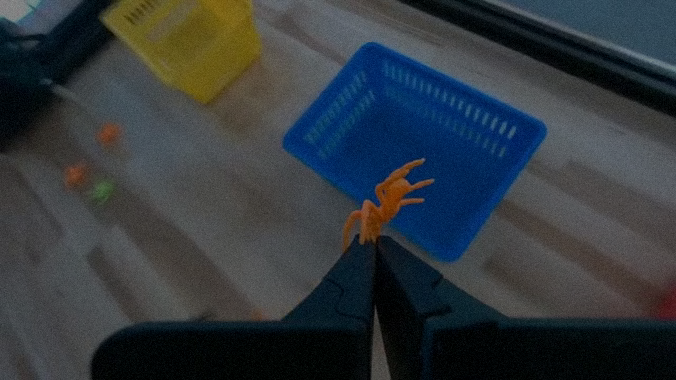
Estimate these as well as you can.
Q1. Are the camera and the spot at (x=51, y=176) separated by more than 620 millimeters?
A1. no

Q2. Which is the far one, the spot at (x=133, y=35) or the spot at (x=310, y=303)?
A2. the spot at (x=133, y=35)

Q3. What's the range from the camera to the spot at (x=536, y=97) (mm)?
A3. 294 millimeters

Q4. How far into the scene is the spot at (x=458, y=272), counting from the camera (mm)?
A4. 260 millimeters

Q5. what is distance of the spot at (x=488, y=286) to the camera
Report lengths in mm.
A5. 252 millimeters

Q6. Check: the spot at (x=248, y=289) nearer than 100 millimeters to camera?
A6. no

